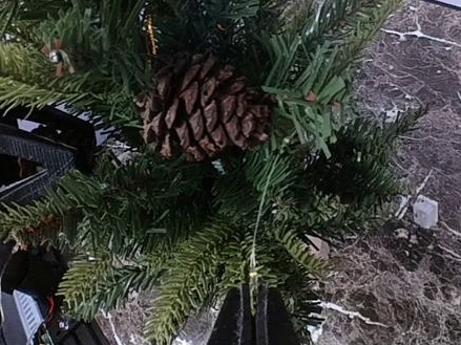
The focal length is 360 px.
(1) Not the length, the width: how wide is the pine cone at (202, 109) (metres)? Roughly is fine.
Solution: 0.04 m
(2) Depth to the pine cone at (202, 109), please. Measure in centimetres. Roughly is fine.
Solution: 11 cm
